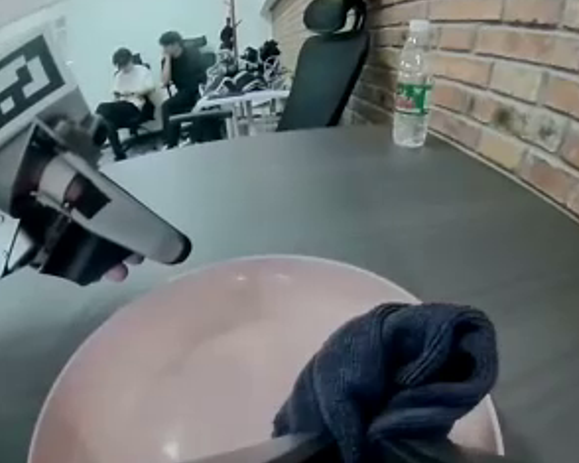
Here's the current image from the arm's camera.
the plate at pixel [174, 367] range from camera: 7.5 inches
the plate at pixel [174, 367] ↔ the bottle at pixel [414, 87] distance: 21.8 inches
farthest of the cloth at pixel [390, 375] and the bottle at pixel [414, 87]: the bottle
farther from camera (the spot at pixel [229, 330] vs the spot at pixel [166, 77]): the spot at pixel [166, 77]
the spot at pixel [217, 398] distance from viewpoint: 6.7 inches
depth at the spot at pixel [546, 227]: 11.2 inches
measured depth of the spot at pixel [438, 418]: 3.1 inches
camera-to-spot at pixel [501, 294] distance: 8.3 inches
